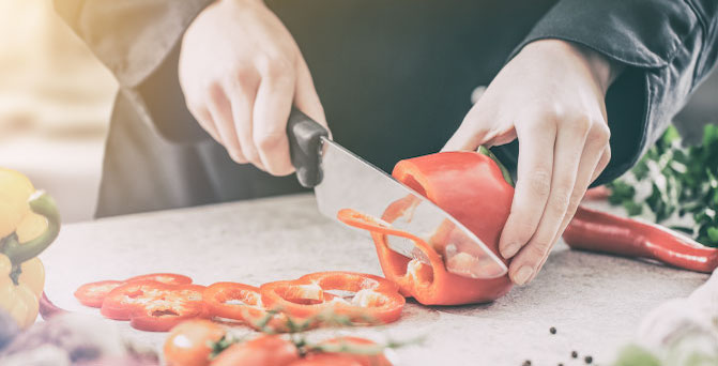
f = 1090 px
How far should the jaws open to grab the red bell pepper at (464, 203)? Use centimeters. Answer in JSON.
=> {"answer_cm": 10.1}
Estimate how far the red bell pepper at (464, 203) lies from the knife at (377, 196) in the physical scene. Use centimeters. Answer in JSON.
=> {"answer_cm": 7.1}
